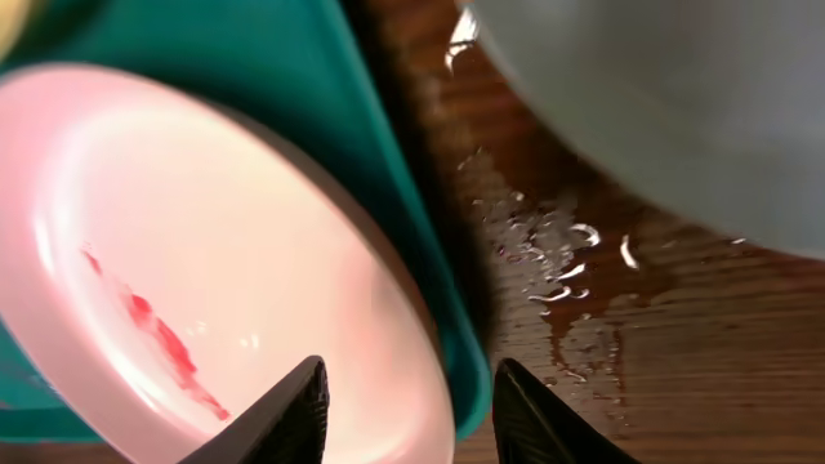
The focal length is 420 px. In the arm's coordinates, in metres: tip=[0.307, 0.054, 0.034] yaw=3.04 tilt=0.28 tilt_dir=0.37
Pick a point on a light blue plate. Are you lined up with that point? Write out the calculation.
Light blue plate: pixel (670, 105)
Where the gripper would land: (441, 280)
Offset right in the picture ≈ 0.049 m
Offset up in the picture ≈ 0.055 m
Picture right, in the arm's axes = (cos(yaw), sin(yaw)) = (cos(3.04), sin(3.04)) = (-0.995, 0.101)
Picture up, in the arm's axes = (-sin(yaw), cos(yaw)) = (-0.101, -0.995)
Move = offset right × picture right + offset up × picture up = 0.049 × (-0.995, 0.101) + 0.055 × (-0.101, -0.995) = (-0.054, -0.050) m
New position = tip + move = (0.307, 0.054) + (-0.054, -0.050) = (0.253, 0.004) m
Length of the move = √((-0.054)² + (-0.050)²) = 0.074 m
Lined up (within 0.02 m)? 0.074 ≥ 0.02, so no
